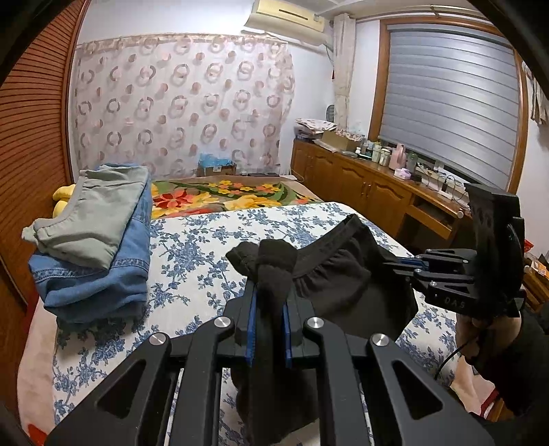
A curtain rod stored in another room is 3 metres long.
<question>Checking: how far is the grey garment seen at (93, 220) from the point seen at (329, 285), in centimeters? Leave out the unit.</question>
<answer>27.9</answer>
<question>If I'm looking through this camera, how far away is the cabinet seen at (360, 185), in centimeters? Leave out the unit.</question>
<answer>151.0</answer>
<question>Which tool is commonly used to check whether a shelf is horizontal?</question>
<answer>A spirit level</answer>
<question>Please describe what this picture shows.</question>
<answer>A black two-jaw gripper holds a dark garment above a surface with a blue and white floral cover, with a pile of folded clothes to the left and a second gripper held by a person at the right.</answer>
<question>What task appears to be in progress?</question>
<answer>Clothes are being folded and stacked.</answer>
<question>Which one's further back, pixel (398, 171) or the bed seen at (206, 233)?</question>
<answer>pixel (398, 171)</answer>
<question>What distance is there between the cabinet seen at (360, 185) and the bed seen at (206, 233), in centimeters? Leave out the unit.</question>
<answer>144.2</answer>
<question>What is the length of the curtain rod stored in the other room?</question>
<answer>3 metres</answer>
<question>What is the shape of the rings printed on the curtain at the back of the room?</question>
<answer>Round</answer>
